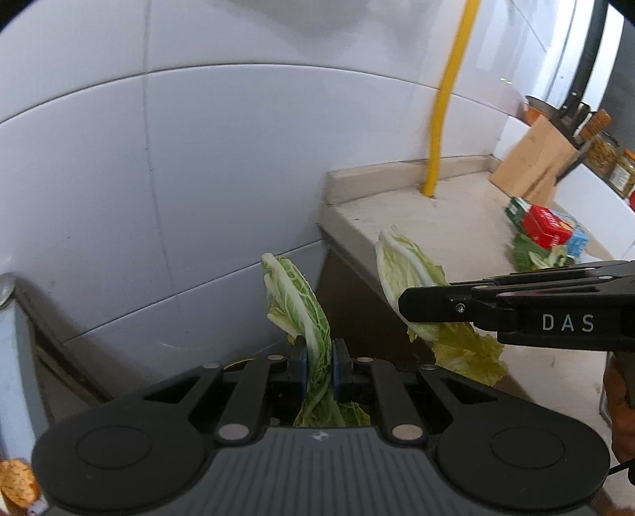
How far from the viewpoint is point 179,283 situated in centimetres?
31.5

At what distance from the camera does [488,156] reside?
2.008 feet

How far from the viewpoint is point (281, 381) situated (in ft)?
0.307

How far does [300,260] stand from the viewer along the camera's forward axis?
1.429ft

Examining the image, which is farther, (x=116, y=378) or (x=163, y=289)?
(x=116, y=378)

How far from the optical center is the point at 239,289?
1.287 ft

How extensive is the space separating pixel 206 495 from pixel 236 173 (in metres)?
0.273

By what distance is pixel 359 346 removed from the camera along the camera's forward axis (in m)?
0.464

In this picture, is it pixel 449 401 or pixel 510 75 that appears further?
pixel 510 75

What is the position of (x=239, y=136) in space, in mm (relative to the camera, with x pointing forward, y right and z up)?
(239, -72, 128)

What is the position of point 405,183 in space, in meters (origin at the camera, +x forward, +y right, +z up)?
(0.435, 0.137, 0.147)

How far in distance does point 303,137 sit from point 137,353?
1.123ft

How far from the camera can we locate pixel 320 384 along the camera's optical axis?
0.133 m

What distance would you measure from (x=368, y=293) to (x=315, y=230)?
11.3 cm

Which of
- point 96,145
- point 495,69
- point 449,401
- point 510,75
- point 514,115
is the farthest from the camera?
point 514,115

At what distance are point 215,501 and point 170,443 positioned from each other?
0.020 m

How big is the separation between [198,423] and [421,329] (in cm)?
13.9

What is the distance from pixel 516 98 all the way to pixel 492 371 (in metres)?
0.722

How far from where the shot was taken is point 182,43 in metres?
0.146

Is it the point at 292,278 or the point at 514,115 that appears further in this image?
the point at 514,115

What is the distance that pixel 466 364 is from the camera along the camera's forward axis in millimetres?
159

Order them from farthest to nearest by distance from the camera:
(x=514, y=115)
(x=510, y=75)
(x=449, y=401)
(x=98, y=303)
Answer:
(x=514, y=115) > (x=510, y=75) > (x=98, y=303) > (x=449, y=401)

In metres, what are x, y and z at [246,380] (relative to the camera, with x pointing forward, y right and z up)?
(0.085, -0.022, -0.031)
